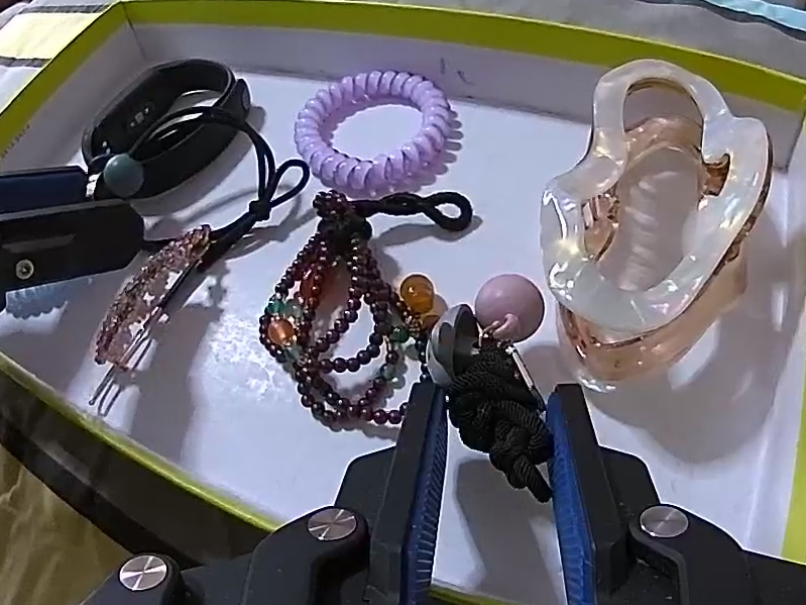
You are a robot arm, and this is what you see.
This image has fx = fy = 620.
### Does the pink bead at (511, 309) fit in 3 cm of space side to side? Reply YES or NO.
YES

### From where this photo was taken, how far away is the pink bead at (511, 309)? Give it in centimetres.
13 cm

